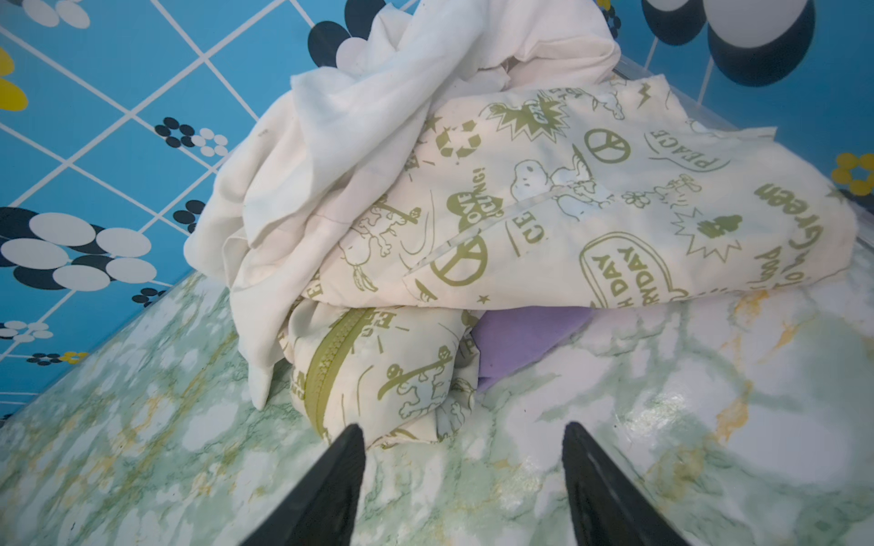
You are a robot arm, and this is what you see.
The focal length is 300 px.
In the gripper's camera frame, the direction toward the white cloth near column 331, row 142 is up.
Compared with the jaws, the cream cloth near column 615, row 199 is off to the right.
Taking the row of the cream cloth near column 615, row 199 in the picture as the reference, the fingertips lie below it.
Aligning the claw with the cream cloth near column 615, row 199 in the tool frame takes 8.5 centimetres to the right and 4.4 centimetres up.
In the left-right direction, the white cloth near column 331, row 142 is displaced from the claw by 6.4 centimetres to the left.
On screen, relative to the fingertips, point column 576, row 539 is lower.
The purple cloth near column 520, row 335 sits 12.3 centimetres from the gripper's fingertips.
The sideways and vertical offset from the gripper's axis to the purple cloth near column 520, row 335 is 4.4 centimetres to the right and 4.8 centimetres down.
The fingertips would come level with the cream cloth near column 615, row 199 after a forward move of 9.6 centimetres.
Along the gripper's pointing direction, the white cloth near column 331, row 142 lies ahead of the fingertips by 10.5 centimetres.
